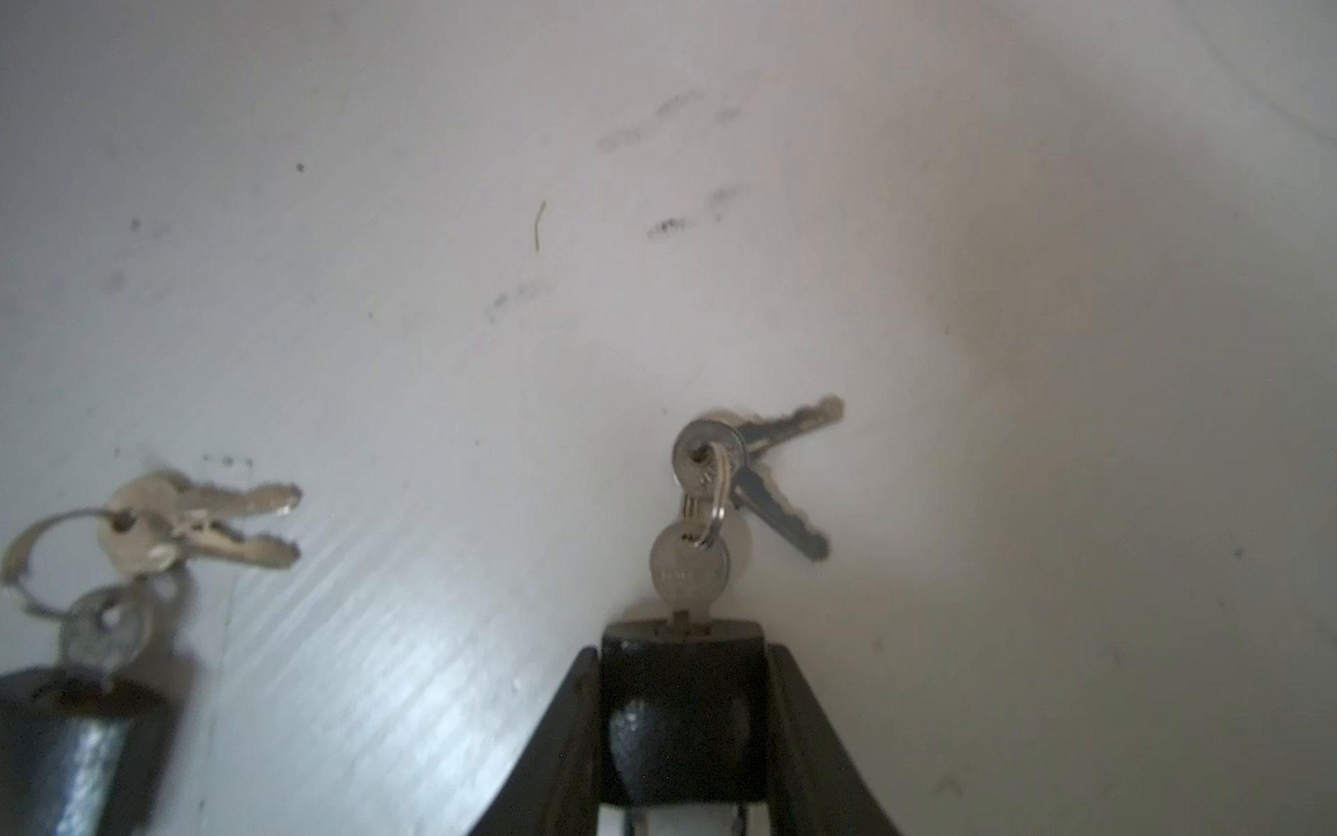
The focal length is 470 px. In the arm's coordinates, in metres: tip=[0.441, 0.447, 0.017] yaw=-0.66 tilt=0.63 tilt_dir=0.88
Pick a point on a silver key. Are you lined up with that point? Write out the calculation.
Silver key: pixel (689, 570)
Spot straight below the gripper: (680, 674)
Offset right in the picture ≈ 0.002 m
Offset up in the picture ≈ 0.019 m
Picture right, in the arm's axes = (cos(yaw), sin(yaw)) = (cos(-0.66), sin(-0.66)) = (0.790, -0.613)
Picture up, in the arm's axes = (-sin(yaw), cos(yaw)) = (0.613, 0.790)
Move = offset right * picture right + offset up * picture up = 0.002 * (0.790, -0.613) + 0.019 * (0.613, 0.790) = (0.013, 0.014) m
Target = tip + move = (0.441, 0.447) + (0.013, 0.014) = (0.454, 0.461) m
Distance to move = sqrt(0.013^2 + 0.014^2) = 0.019 m
Lined up (within 0.02 m)? 0.019 < 0.02, so yes
